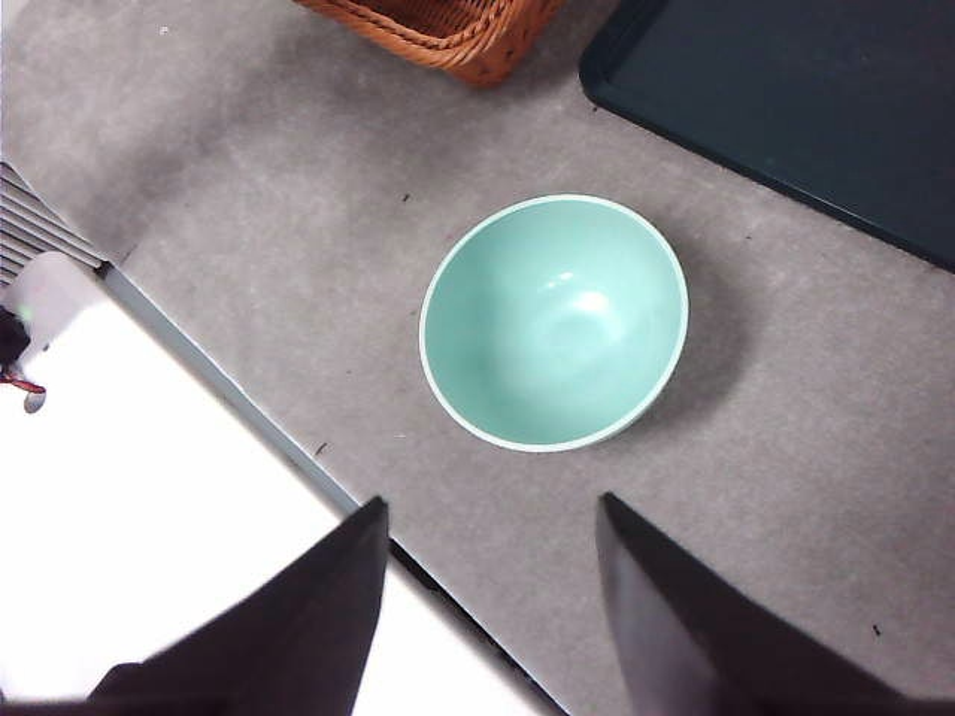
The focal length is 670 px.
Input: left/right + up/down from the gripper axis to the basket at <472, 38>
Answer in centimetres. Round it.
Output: The sideways and vertical offset from the gripper's axis to the basket at <472, 38> is 1 centimetre left and 10 centimetres up.
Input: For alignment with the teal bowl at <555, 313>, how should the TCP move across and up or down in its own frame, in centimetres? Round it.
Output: It's 3 centimetres right and 3 centimetres down in the gripper's frame.
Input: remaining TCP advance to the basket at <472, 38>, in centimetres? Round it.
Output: Roughly 28 centimetres ahead of the tips.
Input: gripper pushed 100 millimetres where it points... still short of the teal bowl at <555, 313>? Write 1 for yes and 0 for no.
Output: 1
